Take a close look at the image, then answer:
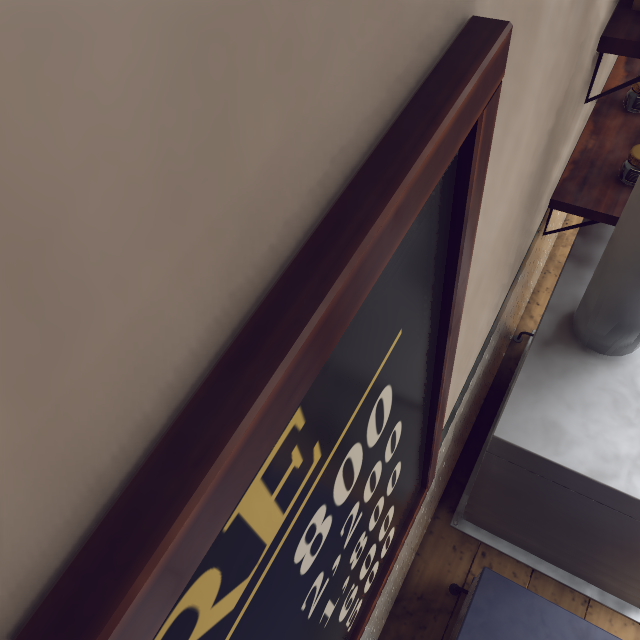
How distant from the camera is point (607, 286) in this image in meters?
0.924

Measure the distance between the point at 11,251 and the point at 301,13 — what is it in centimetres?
10.2

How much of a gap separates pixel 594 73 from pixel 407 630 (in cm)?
125.4

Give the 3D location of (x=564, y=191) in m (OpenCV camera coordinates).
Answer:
(0.489, -0.257, 1.101)

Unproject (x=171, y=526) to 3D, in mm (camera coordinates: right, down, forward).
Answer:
(-40, 55, 148)

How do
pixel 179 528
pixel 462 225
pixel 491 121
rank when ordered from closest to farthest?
pixel 179 528, pixel 491 121, pixel 462 225

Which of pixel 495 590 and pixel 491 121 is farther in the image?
pixel 495 590

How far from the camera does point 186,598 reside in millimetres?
195

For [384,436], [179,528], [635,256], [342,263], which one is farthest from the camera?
[635,256]

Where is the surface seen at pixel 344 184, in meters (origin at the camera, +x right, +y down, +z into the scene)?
(0.010, -0.053, 0.217)

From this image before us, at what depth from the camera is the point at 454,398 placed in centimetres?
88.5

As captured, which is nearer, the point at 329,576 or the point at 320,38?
the point at 320,38

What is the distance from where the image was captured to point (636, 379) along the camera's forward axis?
1.009 meters

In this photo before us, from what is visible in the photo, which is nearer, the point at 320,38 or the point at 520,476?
the point at 320,38

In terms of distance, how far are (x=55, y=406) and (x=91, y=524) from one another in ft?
0.152

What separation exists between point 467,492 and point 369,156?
1421mm

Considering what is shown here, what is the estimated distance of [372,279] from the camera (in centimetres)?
21.6

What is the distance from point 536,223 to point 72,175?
1.057m

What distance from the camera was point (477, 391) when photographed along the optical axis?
49.57 inches

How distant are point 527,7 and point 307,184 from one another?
286mm

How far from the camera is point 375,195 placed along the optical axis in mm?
209

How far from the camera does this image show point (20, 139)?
9.4 cm

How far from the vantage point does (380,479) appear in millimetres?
464
